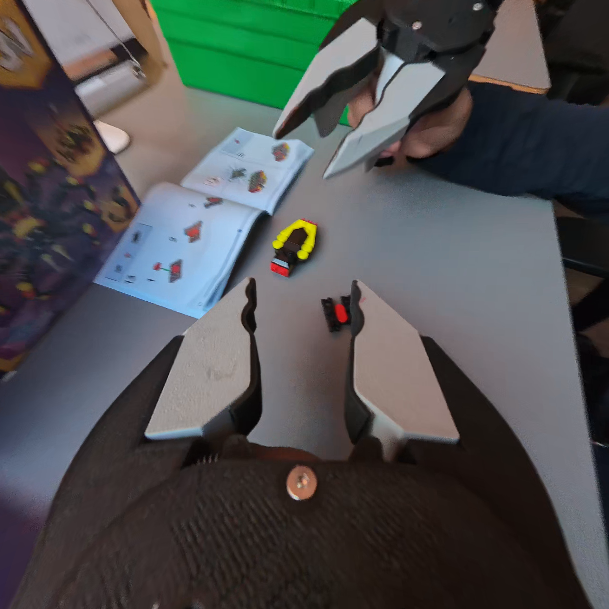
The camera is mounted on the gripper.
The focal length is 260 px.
- From the camera's point of view, is the open instruction booklet at (197, 237) or the purple lego box at (49, 197) farther away?
- the open instruction booklet
- From the camera's point of view, is the red stud at (342, 313) or the green bin at (250, 49) farther away?
- the green bin
- From the camera's point of view, is point (591, 303) or point (66, 235) farther away?
- point (591, 303)
- From the camera's point of view, is point (227, 58) or point (369, 416) farther away?
- point (227, 58)
- From the camera's point of view, is point (230, 65) or point (304, 441) farther away?
- point (230, 65)
- Does the gap between the lens and point (317, 224) exceed 30 centimeters?
- no
- How far would I have to move to get from the red stud at (342, 313) to the purple lego box at (49, 197) in a straight line?
- 20.6 centimeters
